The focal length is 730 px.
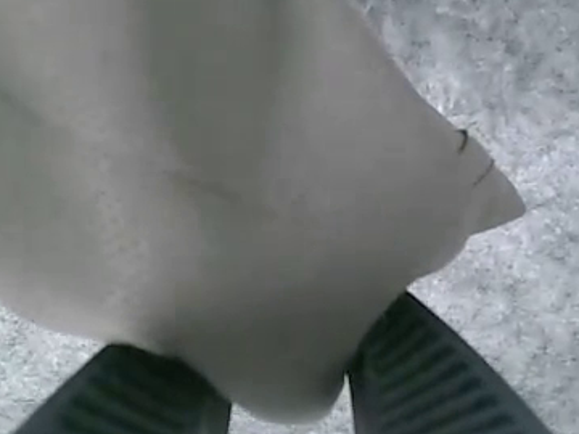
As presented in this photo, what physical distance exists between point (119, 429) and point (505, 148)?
14.0 cm

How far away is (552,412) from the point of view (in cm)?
24.6

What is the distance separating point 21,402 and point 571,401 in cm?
18.2

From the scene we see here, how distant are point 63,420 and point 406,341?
0.157ft

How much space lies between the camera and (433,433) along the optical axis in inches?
3.62

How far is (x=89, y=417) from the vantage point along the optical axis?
0.303 feet

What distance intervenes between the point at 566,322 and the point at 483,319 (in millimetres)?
26

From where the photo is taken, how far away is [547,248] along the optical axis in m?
0.214

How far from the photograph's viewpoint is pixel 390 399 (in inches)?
3.90

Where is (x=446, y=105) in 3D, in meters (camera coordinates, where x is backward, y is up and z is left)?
(-0.193, 0.030, -0.042)

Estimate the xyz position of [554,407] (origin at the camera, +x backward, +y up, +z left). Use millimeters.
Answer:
(-245, -63, -87)

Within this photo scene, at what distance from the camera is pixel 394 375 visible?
0.103m

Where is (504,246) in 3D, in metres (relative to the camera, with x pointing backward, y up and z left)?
(-0.214, -0.009, -0.063)

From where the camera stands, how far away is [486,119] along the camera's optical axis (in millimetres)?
195

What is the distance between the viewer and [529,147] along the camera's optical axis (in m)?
0.198

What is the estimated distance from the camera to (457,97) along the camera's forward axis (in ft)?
0.629
